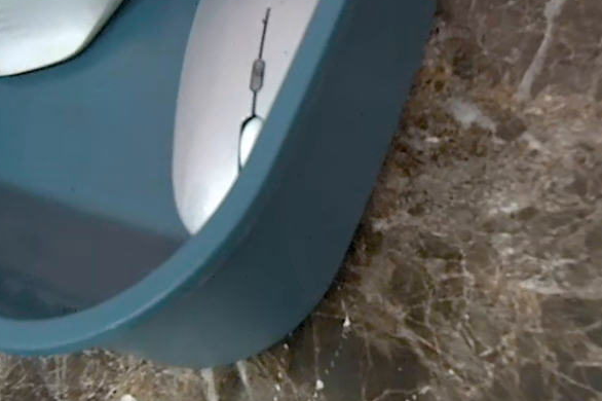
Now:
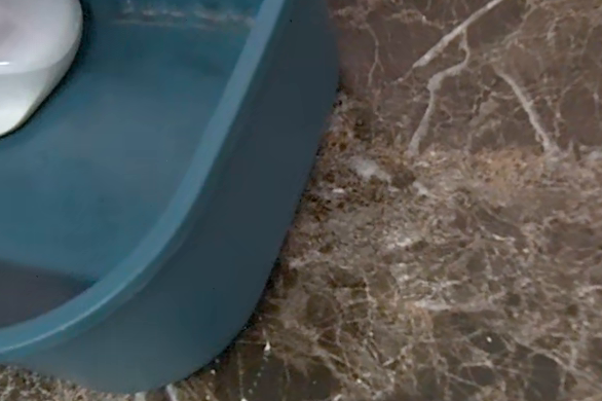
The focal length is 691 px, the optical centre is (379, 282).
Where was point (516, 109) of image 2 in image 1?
out of view
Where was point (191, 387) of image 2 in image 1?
[262, 362]
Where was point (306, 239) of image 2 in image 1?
[393, 196]
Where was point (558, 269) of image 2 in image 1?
out of view
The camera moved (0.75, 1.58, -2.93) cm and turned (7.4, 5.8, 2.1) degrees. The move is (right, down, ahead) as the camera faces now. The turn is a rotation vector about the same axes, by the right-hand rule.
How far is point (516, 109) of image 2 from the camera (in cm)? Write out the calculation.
Same point in image 1: out of view, so can't triangulate
Depth: about 22.2 cm
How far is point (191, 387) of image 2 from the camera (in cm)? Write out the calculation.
Same point in image 1: (262, 362)
Lens distortion: small, but non-square pixels can throw off triangulation
Depth: about 20.9 cm
